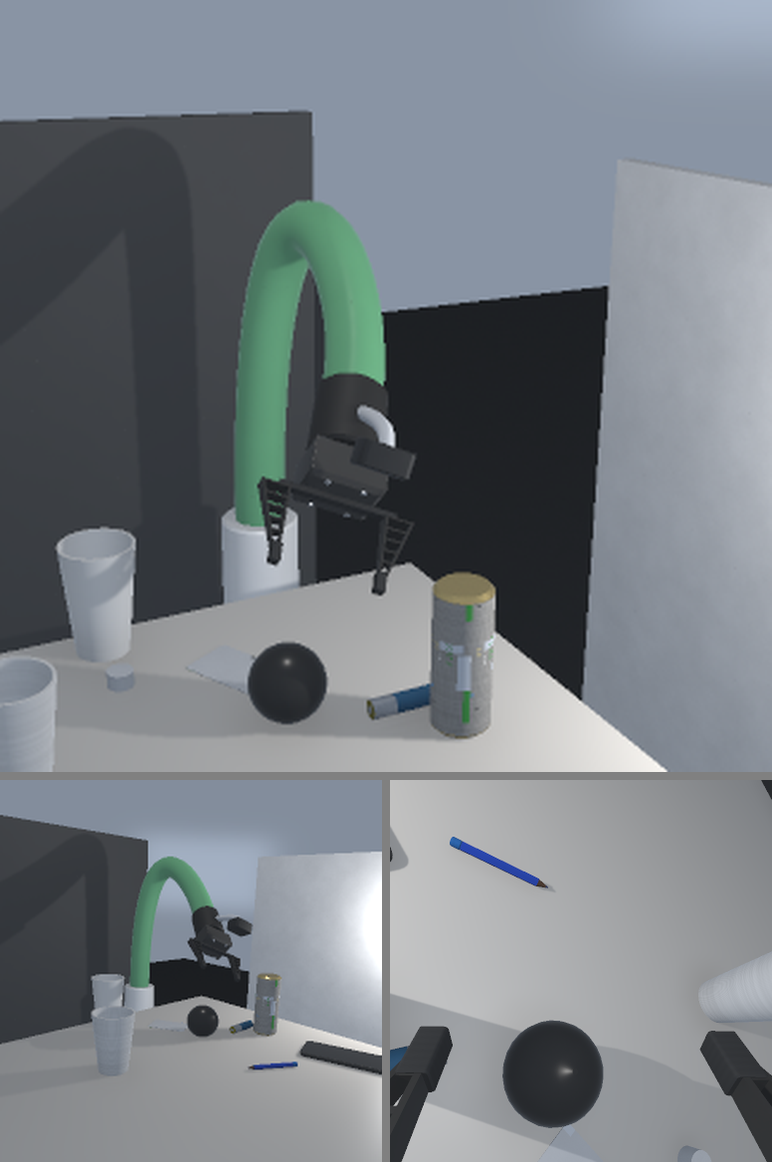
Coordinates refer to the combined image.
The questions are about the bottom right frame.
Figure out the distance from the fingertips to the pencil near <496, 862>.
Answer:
It's 0.217 m.
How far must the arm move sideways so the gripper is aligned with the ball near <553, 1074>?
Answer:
Roughly 0.009 m to the left for the ball near <553, 1074>.
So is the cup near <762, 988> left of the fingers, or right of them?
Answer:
Right, as far as I can tell.
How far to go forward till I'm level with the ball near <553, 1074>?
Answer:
0.035 m more.
